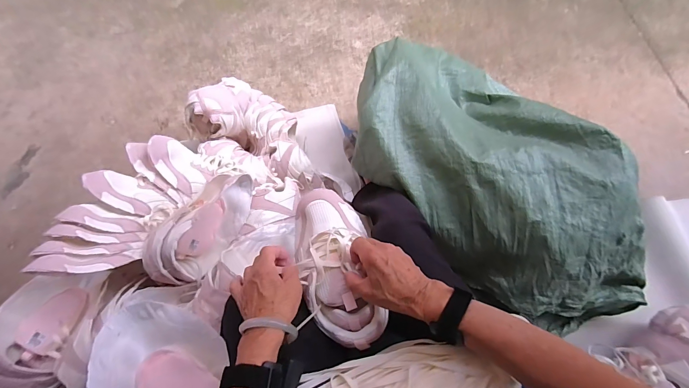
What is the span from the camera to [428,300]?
359mm

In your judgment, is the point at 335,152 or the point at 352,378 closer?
the point at 352,378

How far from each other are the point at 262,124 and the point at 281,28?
0.718 m

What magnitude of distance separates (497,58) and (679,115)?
2.163ft

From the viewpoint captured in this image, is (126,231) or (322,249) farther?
(126,231)

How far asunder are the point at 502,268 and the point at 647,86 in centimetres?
115.1

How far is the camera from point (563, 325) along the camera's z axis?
0.771 metres

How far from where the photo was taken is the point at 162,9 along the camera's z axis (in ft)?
5.050

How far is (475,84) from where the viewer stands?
82.0cm

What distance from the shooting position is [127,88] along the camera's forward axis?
49.22 inches

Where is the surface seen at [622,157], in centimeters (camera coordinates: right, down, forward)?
(56.5, -7.5, 64.5)

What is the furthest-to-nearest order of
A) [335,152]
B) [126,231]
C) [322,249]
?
1. [335,152]
2. [126,231]
3. [322,249]

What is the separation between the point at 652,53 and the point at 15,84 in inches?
104.53

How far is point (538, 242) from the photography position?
63.4 centimetres

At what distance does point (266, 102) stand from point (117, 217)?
1.748 feet

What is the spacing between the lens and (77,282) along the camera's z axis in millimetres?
678

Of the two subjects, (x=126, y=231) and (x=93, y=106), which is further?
(x=93, y=106)

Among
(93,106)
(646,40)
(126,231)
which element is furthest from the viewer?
(646,40)

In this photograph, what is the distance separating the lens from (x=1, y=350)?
573mm

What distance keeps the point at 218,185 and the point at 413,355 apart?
1.558 ft

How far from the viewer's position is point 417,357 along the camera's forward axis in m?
0.382

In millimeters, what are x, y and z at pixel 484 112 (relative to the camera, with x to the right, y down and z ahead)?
(345, -201, 784)

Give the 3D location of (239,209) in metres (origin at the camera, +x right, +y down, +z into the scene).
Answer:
(-0.224, 0.032, 0.681)
